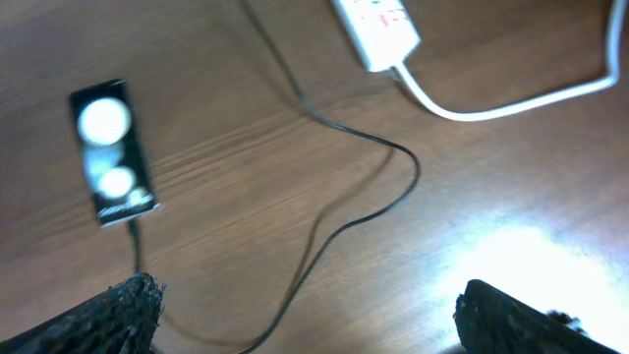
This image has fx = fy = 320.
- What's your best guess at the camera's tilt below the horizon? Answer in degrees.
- 83 deg
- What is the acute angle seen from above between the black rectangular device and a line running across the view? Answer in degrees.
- 71 deg
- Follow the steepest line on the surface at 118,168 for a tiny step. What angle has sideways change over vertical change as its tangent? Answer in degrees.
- 89 deg
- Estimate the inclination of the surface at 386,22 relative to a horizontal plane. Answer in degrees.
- 2 deg
